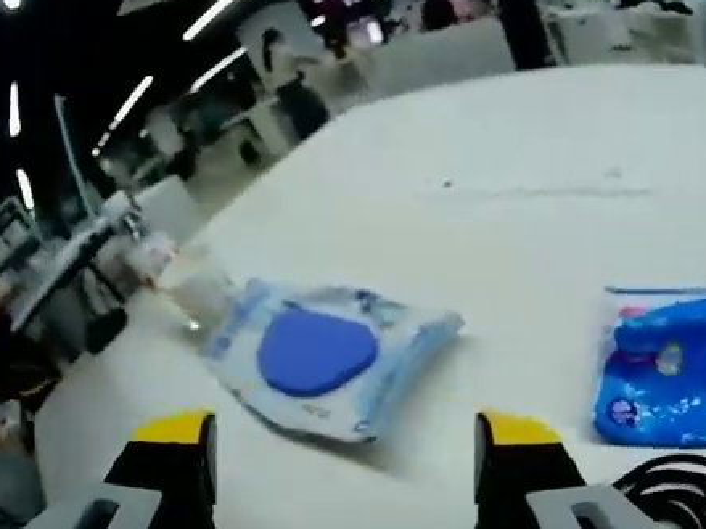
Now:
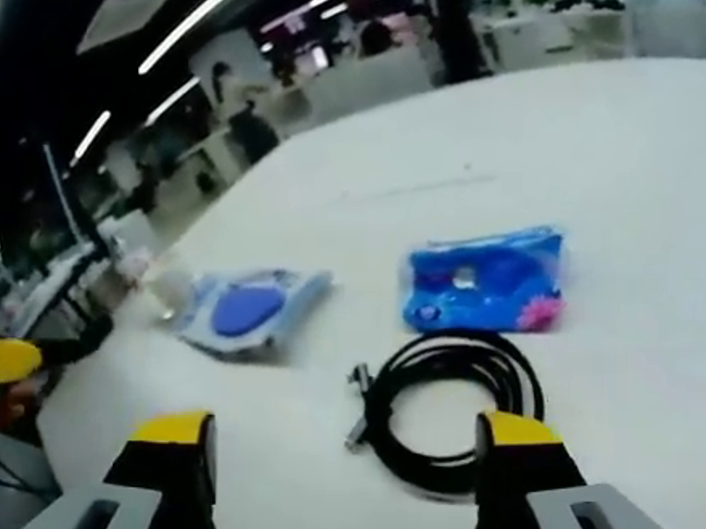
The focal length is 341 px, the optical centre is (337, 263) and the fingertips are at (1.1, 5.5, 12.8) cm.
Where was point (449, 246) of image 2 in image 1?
[658, 310]
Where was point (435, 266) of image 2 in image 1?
[643, 340]
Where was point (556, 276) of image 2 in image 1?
out of view
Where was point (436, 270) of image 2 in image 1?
[643, 348]
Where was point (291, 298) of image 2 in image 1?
[395, 351]
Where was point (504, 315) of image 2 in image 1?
out of view
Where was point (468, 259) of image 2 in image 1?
[678, 334]
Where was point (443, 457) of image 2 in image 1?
out of view
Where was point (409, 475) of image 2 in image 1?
out of view
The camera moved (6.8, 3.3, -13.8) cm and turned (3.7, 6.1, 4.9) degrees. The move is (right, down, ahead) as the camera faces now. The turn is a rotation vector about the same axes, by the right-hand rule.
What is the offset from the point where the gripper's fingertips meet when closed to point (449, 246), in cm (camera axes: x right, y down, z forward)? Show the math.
In image 1: (658, 310)
Lens distortion: too large to triangulate
Estimated depth ≈ 27.3 cm
Right of the camera ≈ 9.3 cm
Down from the camera ≈ -1.4 cm
Offset = (right, down, depth) - fingertips = (9.3, -1.4, 27.3) - (1.1, 5.5, 12.8) = (8.2, -6.9, 14.5) cm
If I closed now, would that point be between the fingertips? no
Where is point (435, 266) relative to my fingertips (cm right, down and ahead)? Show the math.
In image 1: (643, 340)
Lens distortion: too large to triangulate
Estimated depth ≈ 27.3 cm
Right of the camera ≈ 8.0 cm
Down from the camera ≈ 0.2 cm
Offset = (right, down, depth) - fingertips = (8.0, 0.2, 27.3) - (1.1, 5.5, 12.8) = (6.9, -5.3, 14.5) cm
If I closed now, would that point be between the fingertips? no
